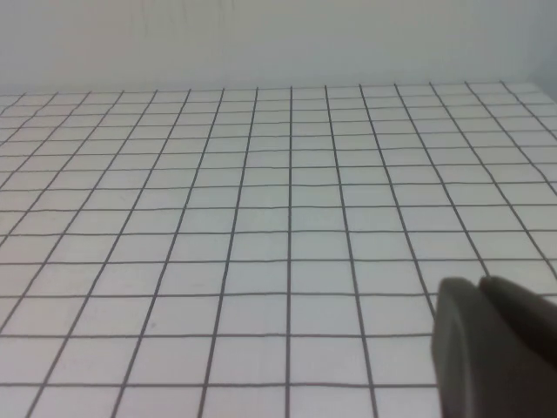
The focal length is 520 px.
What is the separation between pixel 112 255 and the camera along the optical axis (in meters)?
0.430

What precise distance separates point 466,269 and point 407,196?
0.111m

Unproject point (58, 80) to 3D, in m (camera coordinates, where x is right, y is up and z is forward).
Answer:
(-0.306, 0.194, 0.764)

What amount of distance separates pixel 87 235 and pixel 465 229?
32.1cm

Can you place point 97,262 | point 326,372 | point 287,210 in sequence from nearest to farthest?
point 326,372 → point 97,262 → point 287,210

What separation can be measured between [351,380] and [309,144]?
33.2 centimetres

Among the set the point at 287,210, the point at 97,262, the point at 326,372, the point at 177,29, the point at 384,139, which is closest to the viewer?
the point at 326,372

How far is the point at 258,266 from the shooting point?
41.2 centimetres

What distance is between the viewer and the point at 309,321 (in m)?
0.357

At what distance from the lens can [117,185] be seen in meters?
0.532

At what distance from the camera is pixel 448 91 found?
2.335ft

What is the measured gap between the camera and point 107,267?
16.41 inches

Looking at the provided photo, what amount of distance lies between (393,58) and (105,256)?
489mm

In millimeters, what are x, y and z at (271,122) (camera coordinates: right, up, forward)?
(1, 115, 654)

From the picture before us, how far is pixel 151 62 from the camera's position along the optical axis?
743mm

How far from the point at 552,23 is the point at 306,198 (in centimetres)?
45.1

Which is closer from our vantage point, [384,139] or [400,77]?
[384,139]

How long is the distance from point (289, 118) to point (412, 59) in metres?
0.204

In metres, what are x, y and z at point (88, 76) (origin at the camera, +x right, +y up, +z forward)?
(-0.262, 0.199, 0.759)

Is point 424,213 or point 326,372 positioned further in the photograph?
point 424,213

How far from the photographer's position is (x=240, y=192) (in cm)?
51.0

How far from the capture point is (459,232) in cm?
44.0
